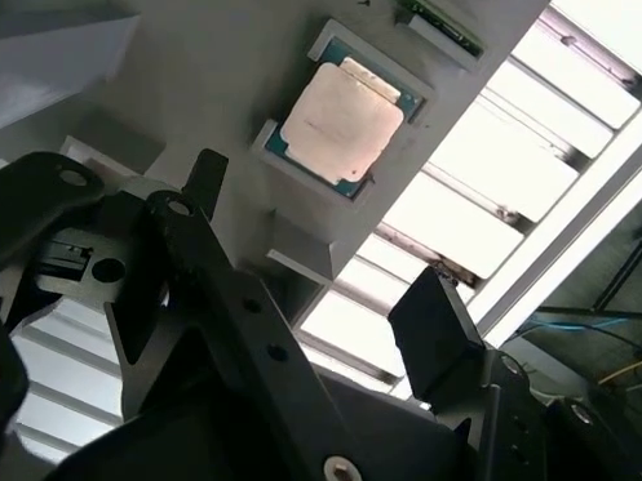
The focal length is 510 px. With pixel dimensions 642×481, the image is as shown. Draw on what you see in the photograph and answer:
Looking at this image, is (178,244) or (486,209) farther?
(486,209)

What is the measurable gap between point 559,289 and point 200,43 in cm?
123.3

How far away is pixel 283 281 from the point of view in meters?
0.267

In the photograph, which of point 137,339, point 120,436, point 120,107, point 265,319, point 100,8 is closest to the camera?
point 120,436

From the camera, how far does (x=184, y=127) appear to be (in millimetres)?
233

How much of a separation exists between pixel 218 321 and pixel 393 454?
36 millimetres

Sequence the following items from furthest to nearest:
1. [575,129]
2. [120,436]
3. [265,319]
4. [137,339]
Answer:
[575,129]
[137,339]
[265,319]
[120,436]

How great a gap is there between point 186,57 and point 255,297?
0.537 ft

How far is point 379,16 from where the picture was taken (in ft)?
0.714

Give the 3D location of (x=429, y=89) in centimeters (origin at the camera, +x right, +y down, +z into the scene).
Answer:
(4.5, -6.4, 22.1)

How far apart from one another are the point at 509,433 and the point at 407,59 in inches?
6.87

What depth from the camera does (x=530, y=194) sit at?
264 millimetres

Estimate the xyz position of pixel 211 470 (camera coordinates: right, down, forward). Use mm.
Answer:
(-15, 31, 66)

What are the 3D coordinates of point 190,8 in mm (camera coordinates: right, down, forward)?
(-55, -97, 212)

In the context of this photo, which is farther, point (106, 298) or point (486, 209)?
point (486, 209)

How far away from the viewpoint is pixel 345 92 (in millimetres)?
216

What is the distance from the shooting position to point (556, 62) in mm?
238

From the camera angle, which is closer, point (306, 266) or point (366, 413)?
point (366, 413)

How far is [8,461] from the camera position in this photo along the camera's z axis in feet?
0.187

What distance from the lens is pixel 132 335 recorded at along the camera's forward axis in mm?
108

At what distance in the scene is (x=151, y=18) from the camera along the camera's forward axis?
21.3 centimetres

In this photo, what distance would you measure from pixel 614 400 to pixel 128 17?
1527 mm

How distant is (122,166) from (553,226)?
21.3 centimetres
